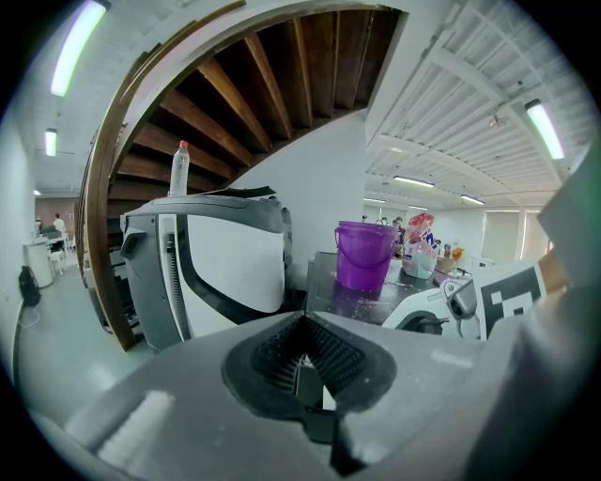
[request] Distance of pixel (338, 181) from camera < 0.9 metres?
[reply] No.
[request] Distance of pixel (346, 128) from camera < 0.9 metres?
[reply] No.
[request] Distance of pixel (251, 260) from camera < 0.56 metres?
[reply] Yes.
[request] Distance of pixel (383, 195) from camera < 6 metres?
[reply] Yes.
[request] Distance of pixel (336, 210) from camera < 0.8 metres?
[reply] No.
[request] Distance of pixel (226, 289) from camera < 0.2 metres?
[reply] No.
